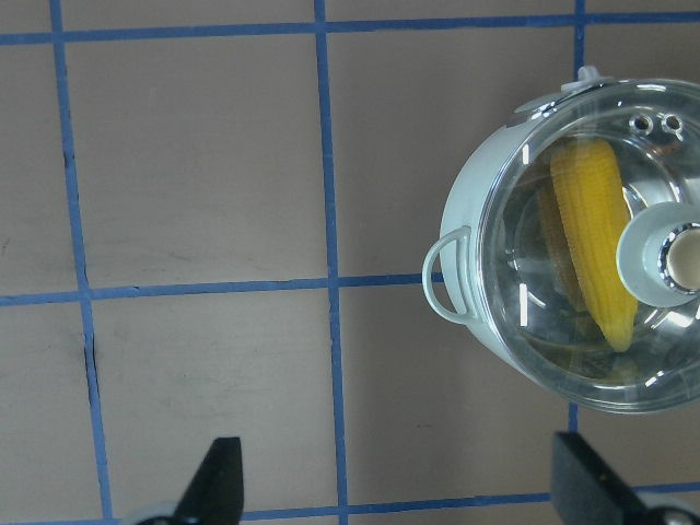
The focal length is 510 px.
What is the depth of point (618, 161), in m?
0.423
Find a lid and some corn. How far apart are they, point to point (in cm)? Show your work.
Lid: at (588, 230), depth ~ 40.4 cm
Corn: at (584, 168), depth ~ 39.6 cm
Difference in the image plane ~ 4.8 cm
Depth difference = 40.4 - 39.6 = 0.8 cm
Total distance = sqrt(difference in the image plane**2 + depth difference**2) = sqrt(4.8**2 + 0.8**2) = 4.9 cm
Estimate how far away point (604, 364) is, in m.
0.425
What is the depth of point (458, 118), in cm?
48.0
